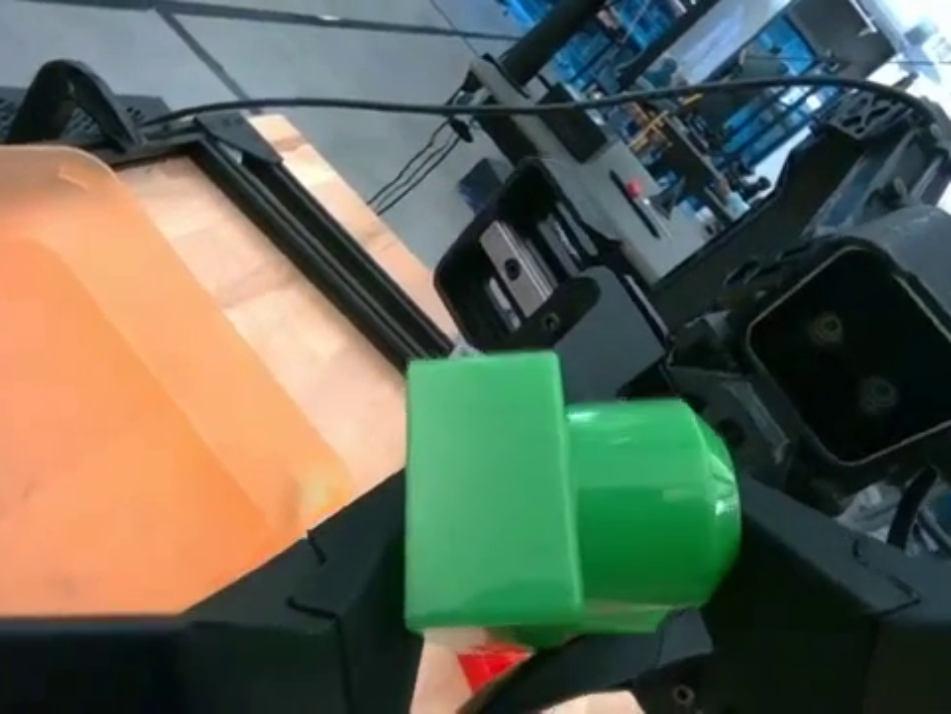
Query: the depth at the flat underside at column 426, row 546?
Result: Approximately 7.0 centimeters.
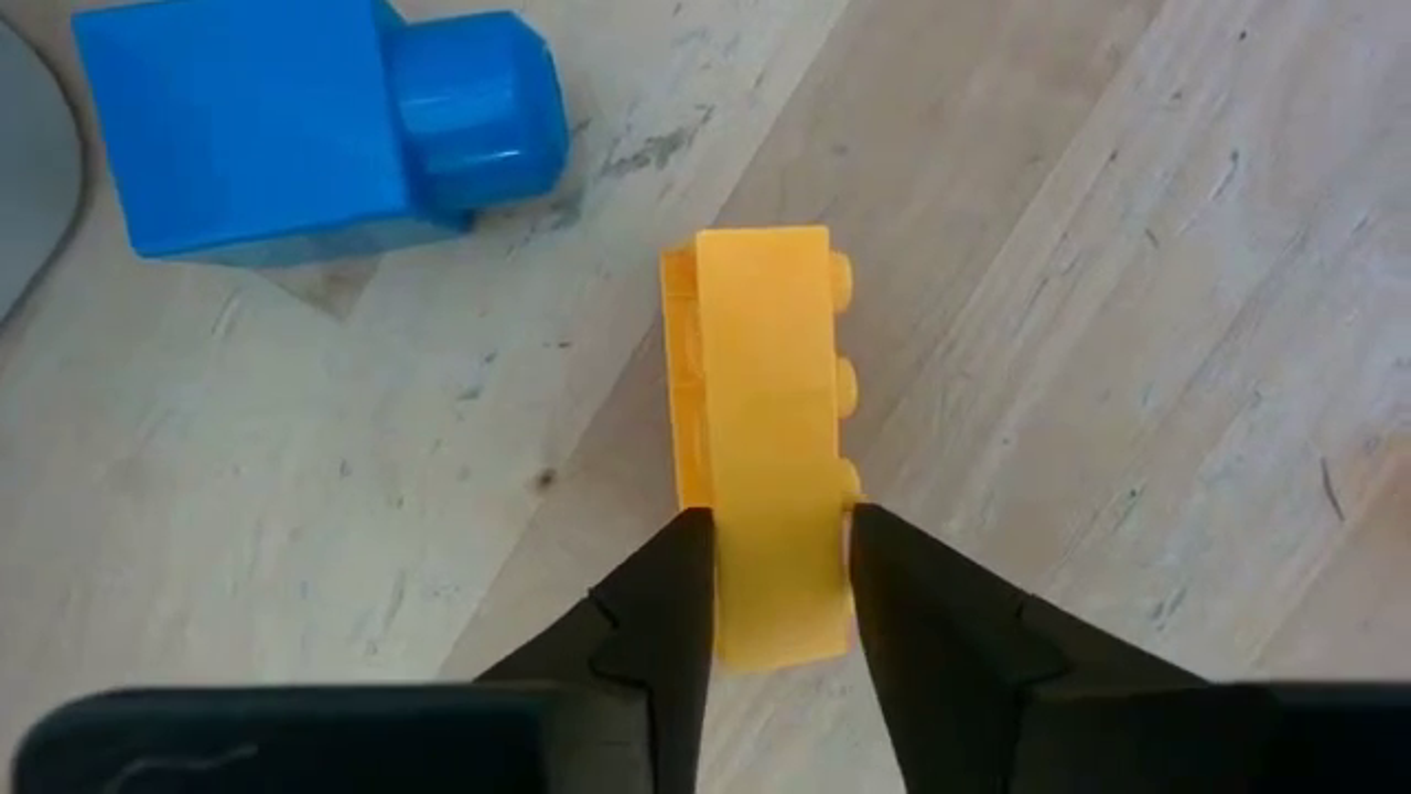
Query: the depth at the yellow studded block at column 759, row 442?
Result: Approximately 10.3 centimeters.
